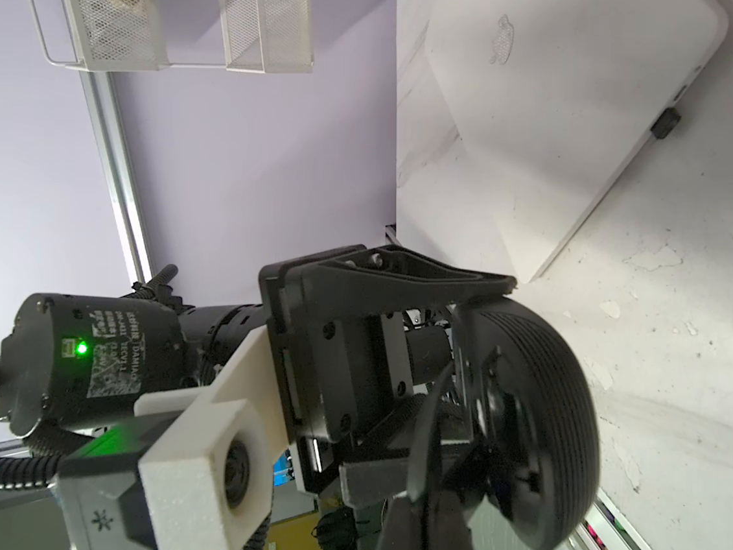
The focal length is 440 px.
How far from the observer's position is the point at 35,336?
20.2 centimetres

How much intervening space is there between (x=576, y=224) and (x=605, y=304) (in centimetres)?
5.4

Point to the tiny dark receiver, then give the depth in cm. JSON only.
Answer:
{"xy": [666, 125], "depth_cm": 20.6}

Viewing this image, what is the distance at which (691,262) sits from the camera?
20.9 cm

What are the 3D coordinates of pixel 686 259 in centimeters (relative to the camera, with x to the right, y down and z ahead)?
(17.0, -0.8, 21.2)

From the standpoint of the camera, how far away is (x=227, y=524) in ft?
0.41

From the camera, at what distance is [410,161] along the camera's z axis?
62.2 cm

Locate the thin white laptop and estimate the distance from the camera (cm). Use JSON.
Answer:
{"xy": [546, 92], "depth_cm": 29.4}

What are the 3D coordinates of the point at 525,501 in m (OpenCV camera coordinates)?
(0.044, 0.058, 0.116)

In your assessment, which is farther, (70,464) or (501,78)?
(501,78)

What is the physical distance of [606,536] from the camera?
305 mm

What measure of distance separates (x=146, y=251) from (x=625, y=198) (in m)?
0.65

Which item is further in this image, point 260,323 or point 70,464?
point 260,323

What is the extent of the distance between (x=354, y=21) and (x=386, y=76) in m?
0.08

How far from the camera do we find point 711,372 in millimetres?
205

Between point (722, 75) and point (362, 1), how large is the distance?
1.823 ft

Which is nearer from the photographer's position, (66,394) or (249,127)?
(66,394)

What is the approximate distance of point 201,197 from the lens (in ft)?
2.27

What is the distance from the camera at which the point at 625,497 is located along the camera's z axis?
27.7cm
